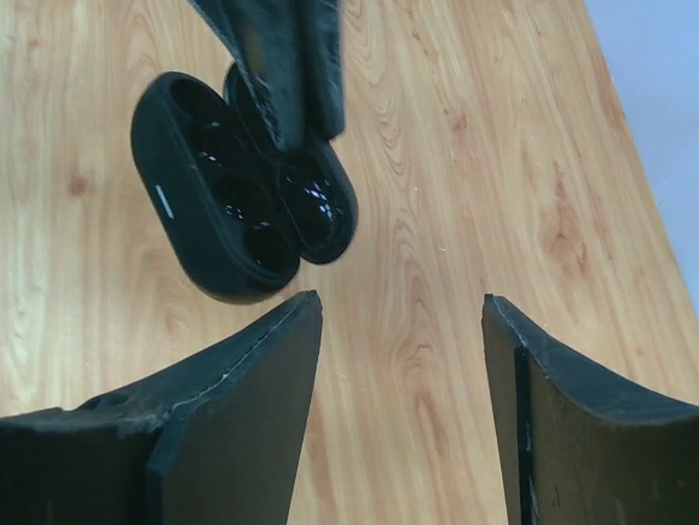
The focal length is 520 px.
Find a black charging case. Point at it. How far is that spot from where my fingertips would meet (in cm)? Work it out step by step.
Where the fingertips would meet: at (402, 306), depth ≈ 14.9 cm
Black charging case: at (255, 203), depth ≈ 13.7 cm
Ahead = object depth - fingertip depth = 13.7 - 14.9 = -1.2 cm
Right of the fingertips ≈ -3.8 cm
Down from the fingertips ≈ -2.9 cm
Total distance = sqrt(ahead^2 + right^2 + down^2) = sqrt((-1.2)^2 + (-3.8)^2 + (-2.9)^2) = 4.9 cm
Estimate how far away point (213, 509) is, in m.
0.075
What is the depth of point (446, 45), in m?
0.585
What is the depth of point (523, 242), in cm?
53.0
